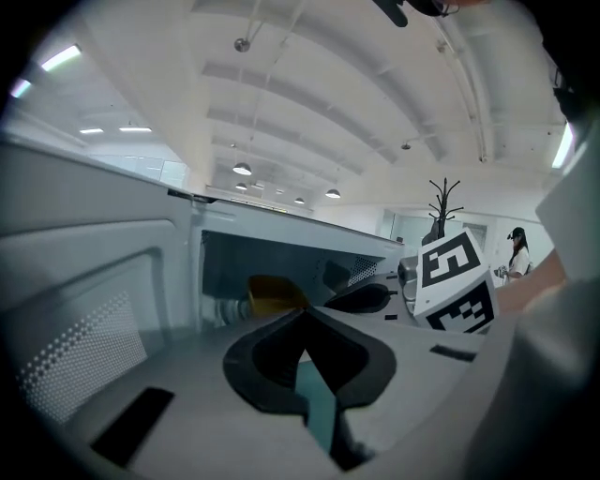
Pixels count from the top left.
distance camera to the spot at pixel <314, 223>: 17 centimeters.
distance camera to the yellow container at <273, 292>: 34 centimeters.
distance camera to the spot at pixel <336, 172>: 506 centimeters.
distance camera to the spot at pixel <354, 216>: 545 centimeters.
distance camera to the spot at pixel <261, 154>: 439 centimeters.
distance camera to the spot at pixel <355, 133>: 308 centimeters.
